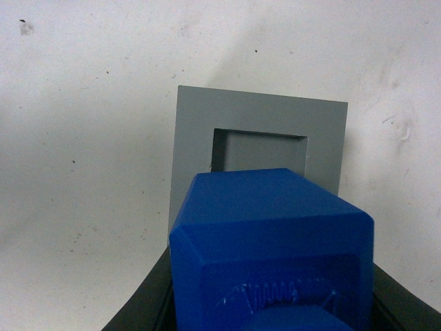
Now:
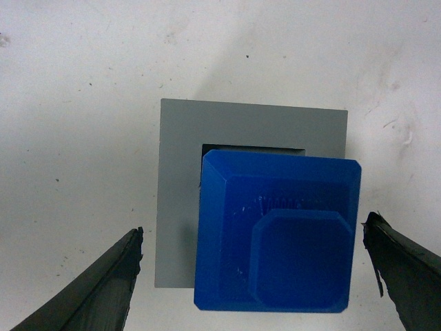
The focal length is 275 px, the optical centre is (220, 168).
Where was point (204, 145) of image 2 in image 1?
[215, 130]
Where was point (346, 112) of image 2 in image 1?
[346, 103]
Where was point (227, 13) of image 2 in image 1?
[238, 9]
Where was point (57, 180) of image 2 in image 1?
[73, 162]
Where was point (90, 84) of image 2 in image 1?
[107, 72]
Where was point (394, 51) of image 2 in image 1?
[396, 50]
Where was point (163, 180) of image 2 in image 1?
[177, 160]
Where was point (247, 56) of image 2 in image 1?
[256, 51]
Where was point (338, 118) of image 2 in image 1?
[339, 109]
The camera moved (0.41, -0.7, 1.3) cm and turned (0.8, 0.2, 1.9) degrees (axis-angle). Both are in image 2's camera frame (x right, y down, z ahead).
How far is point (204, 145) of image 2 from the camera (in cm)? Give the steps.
Same point in image 1: (215, 130)
Lens distortion: small
With the camera's turn undone = (215, 130) rotated by (-0.8, -0.2, -1.9) degrees = (213, 134)
Shift in y = 134 - 145 = -11 px
Pixels from centre = 134 - 168 = -34 px
Depth = (focal length * move down - pixels from centre * move ahead) / shift = (275 * (-0.7) - (-34) * 1.3) / (-11) = (-192.5 - (-44.2)) / (-11) = -148.3 / (-11) = 13.5 cm
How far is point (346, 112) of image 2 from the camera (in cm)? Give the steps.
Same point in image 1: (346, 103)
Lens distortion: small
With the camera's turn undone = (346, 103) rotated by (-0.8, -0.2, -1.9) degrees = (342, 103)
Shift in y = 103 - 112 = -9 px, too small to triangulate
Depth ~ 13.5 cm
